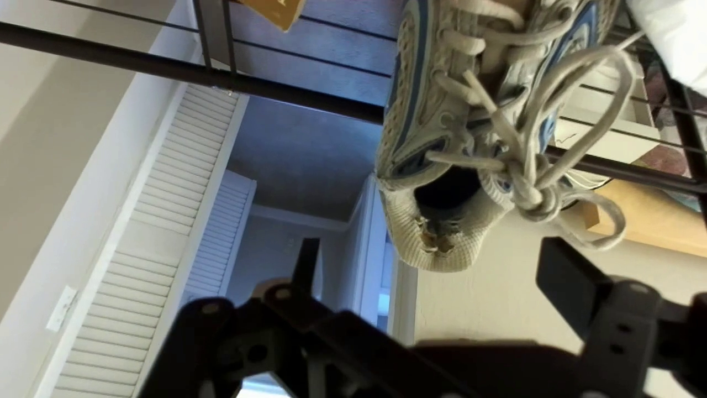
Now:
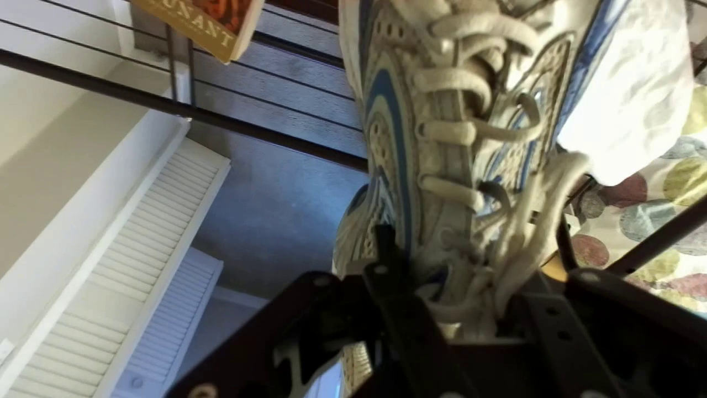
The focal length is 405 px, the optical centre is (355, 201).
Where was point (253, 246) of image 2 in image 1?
[284, 164]
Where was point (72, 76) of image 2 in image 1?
[70, 45]
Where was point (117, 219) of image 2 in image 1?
[148, 154]
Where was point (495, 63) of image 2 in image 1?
out of view
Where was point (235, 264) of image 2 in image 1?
[268, 182]
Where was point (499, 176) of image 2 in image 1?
moved
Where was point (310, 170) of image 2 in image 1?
[338, 82]
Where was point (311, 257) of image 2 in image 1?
[343, 170]
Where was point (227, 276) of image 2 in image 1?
[262, 193]
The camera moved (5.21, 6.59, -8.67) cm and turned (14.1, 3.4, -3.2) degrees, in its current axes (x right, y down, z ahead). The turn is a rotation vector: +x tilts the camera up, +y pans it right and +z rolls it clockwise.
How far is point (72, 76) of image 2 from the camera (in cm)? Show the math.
In image 1: (70, 45)
Lens distortion: small
Corrected for the turn = (70, 45) rotated by (-14.1, -3.4, 3.2) degrees = (60, 132)
Disparity in y = 132 − 76 = 56 px
Pixels from centre = 132 − 201 = -69 px
Depth = (focal length × move down − pixels from centre × move ahead) / disparity = (405 × 6.59 − (-69) × (-8.67)) / 56 = (2668.95 − 598.23) / 56 = 2070.72 / 56 = 37.0 cm
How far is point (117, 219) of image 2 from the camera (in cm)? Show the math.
In image 1: (148, 154)
Lens distortion: small
Corrected for the turn = (148, 154) rotated by (-14.1, -3.4, 3.2) degrees = (117, 242)
Disparity in y = 242 − 219 = 23 px
Pixels from centre = 242 − 201 = 41 px
Depth = (focal length × move down − pixels from centre × move ahead) / disparity = (405 × 6.59 − 41 × (-8.67)) / 23 = (2668.95 − (-355.47)) / 23 = 3024.42 / 23 = 131.5 cm
